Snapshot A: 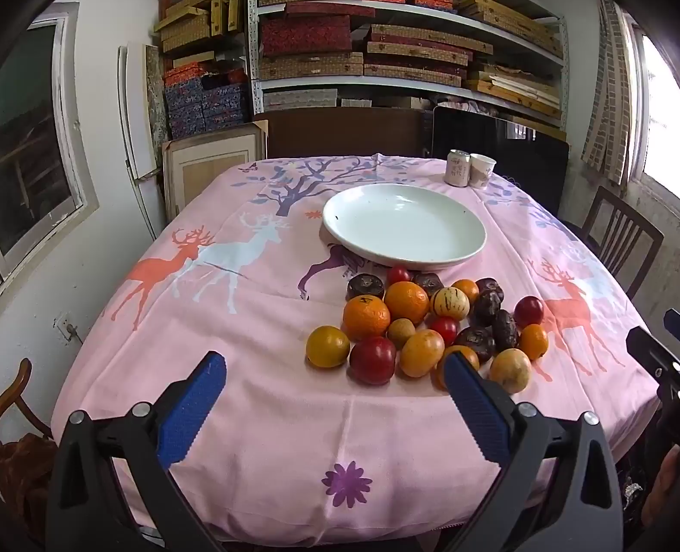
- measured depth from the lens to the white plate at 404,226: 42.5 cm
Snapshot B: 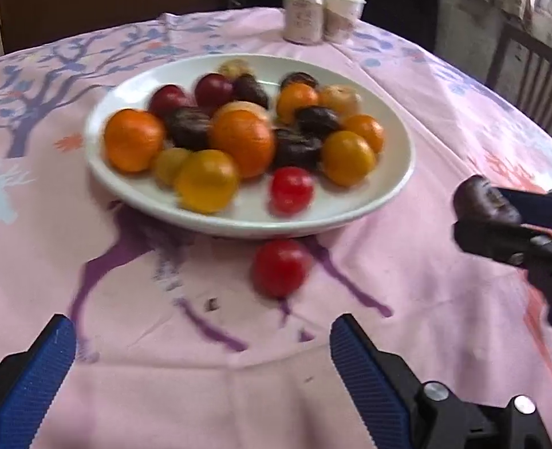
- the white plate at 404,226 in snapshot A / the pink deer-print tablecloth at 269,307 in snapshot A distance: 25.9 cm
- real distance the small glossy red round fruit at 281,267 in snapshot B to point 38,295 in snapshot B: 13.9 cm
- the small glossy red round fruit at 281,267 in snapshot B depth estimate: 17.7 cm
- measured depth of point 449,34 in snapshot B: 141.8 cm
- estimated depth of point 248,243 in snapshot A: 38.5 cm
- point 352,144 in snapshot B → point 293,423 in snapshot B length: 17.5 cm
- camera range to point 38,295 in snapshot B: 16.5 cm
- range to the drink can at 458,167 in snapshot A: 59.1 cm
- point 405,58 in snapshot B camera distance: 49.7 cm
